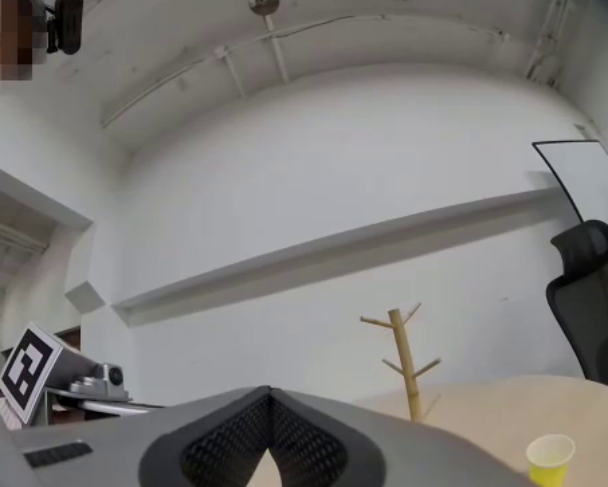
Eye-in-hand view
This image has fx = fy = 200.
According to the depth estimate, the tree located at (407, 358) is 0.307 m from the camera.
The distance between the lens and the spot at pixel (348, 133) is 1.213 m.
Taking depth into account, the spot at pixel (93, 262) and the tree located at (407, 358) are 1.665 m apart.
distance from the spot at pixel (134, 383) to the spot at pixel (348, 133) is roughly 2.083 m
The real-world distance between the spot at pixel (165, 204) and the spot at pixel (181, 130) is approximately 0.893 m.
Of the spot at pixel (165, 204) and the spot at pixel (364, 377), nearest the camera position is the spot at pixel (364, 377).
